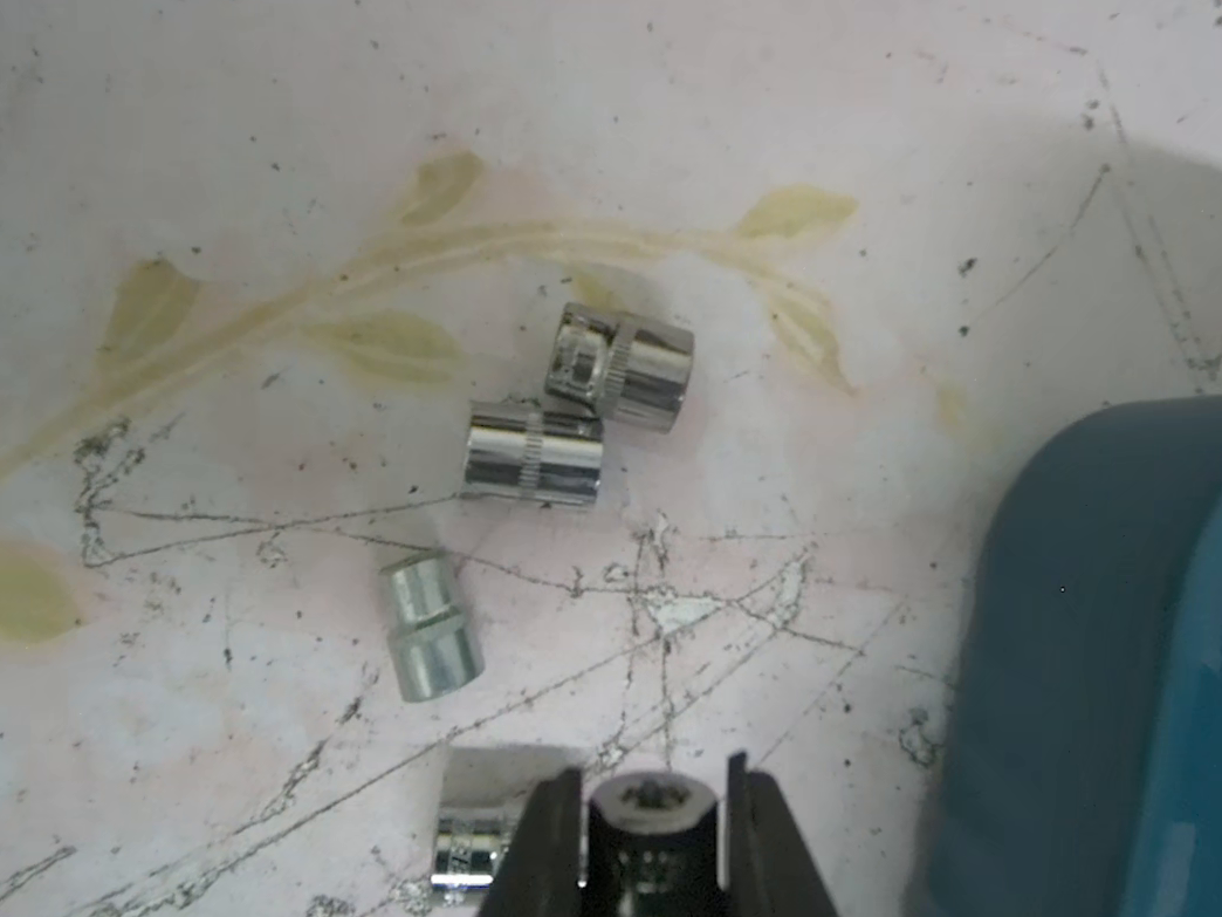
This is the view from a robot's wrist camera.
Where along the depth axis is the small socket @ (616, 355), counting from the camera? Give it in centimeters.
Around 14.6 centimeters.
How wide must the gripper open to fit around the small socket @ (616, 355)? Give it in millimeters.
Probably around 25 millimeters.
